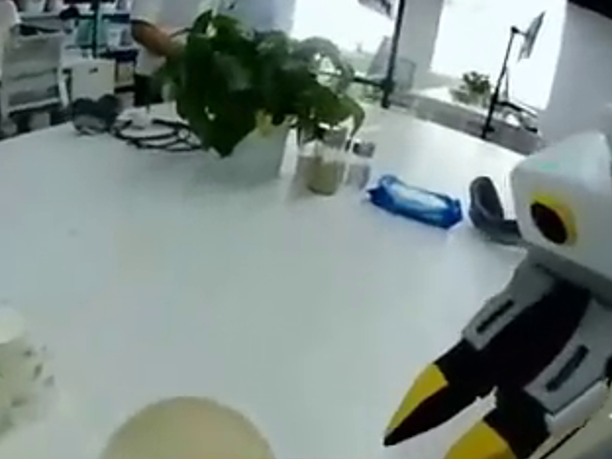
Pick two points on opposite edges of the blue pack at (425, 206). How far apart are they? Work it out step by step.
Actual size ≈ 17.8 cm
Opposite edges: (370, 186), (461, 219)
Size in the image = √((461 − 370)² + (219 − 186)²) = 97 px
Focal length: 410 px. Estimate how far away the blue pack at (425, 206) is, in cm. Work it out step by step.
Depth = focal length × actual size / size in the image = 410 × 17.8 / 97 = 75.2 cm
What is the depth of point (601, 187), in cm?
12.5
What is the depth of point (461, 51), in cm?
444.3
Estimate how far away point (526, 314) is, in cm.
18.8
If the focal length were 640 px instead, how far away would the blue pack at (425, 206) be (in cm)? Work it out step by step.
Depth = focal length × actual size / size in the image = 640 × 17.8 / 97 = 117.4 cm
